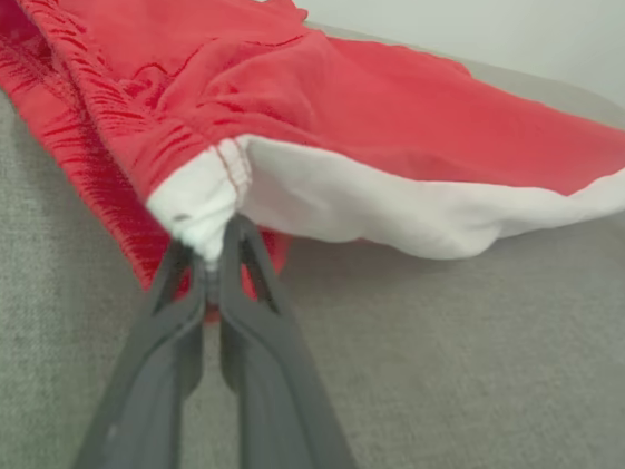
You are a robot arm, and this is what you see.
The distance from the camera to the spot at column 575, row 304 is 0.25 m.
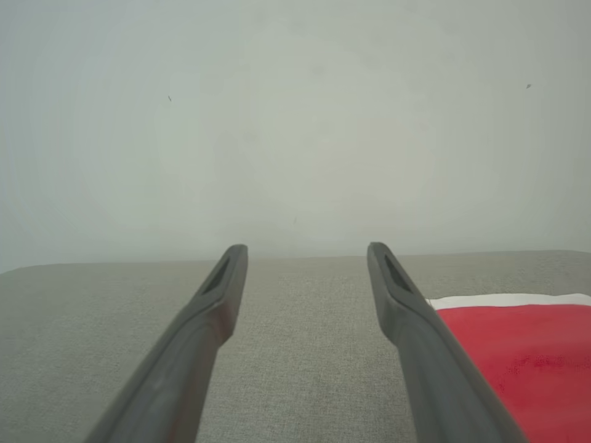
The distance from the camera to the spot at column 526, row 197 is 0.48 m.
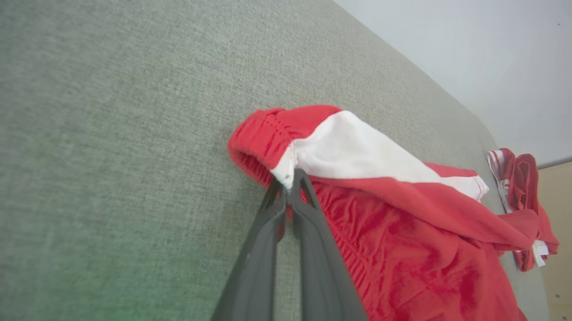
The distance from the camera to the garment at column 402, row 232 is 0.15 m.
